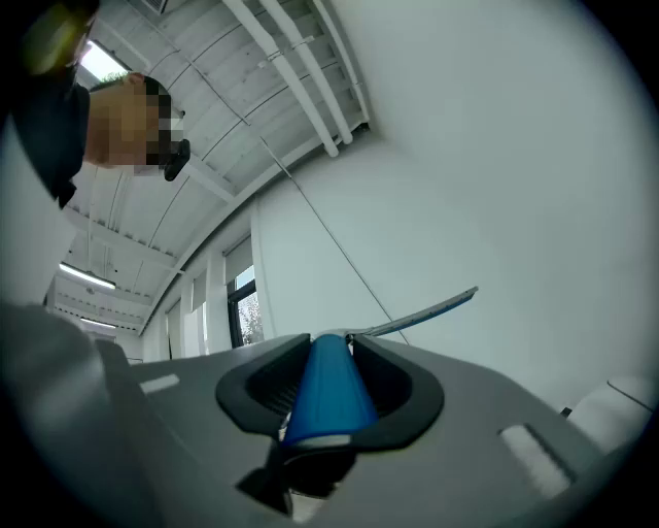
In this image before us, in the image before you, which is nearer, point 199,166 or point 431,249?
point 431,249

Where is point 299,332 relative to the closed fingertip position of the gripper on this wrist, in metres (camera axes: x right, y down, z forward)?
(-0.188, 0.379, 0.753)

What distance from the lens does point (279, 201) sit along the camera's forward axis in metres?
1.411

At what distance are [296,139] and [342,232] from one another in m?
1.151

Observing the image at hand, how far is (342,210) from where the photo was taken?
1.040 m

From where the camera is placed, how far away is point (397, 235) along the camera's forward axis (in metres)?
0.816

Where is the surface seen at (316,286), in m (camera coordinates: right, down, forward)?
(-0.093, 0.159, 0.919)

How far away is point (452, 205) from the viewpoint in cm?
73.3

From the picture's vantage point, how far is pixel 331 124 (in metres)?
1.183

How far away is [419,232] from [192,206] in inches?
92.85

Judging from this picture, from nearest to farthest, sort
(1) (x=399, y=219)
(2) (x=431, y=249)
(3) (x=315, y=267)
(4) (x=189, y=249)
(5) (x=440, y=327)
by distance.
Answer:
1. (5) (x=440, y=327)
2. (2) (x=431, y=249)
3. (1) (x=399, y=219)
4. (3) (x=315, y=267)
5. (4) (x=189, y=249)

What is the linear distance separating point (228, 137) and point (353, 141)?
123.6 centimetres

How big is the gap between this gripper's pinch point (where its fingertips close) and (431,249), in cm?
80.4

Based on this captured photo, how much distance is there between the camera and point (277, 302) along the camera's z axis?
3.276 ft

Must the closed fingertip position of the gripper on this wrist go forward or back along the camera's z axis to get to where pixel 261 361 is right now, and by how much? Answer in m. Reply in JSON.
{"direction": "back", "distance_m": 0.047}

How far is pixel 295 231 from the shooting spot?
3.816 ft

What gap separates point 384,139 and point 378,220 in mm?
904

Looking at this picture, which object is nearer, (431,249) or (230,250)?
(431,249)

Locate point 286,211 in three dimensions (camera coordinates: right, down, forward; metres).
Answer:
(-0.397, -0.418, 1.298)

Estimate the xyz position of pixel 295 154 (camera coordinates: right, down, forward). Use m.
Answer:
(-0.364, -1.034, 1.333)

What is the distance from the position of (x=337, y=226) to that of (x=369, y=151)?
0.792m

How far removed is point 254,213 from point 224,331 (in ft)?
4.216

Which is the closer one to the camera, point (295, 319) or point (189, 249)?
point (295, 319)

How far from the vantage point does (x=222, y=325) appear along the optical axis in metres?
1.378

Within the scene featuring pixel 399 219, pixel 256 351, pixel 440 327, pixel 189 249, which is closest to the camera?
pixel 256 351

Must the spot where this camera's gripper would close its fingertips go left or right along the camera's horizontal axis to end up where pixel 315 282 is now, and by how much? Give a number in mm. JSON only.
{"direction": "left", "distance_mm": 93}

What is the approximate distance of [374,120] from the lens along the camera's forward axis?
3.672ft
